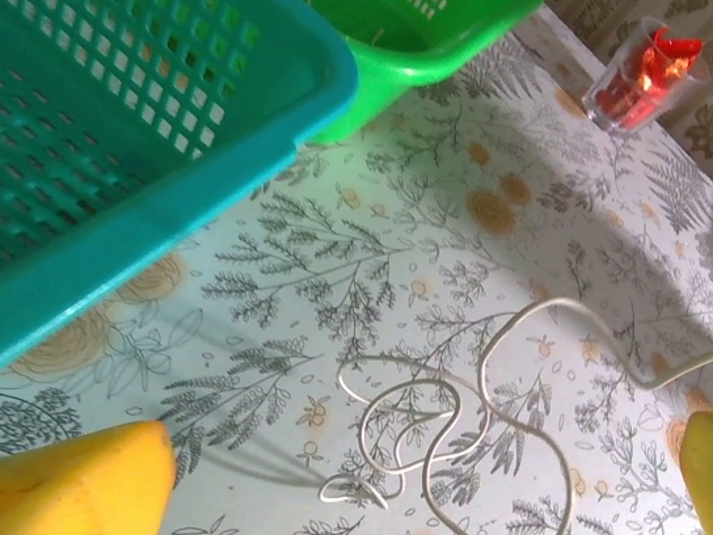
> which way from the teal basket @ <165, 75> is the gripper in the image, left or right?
Right
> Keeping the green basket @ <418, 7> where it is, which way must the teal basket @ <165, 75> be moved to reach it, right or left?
Right
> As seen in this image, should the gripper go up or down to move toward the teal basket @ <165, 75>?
Up
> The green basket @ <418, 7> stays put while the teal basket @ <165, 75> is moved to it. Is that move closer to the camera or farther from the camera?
Farther
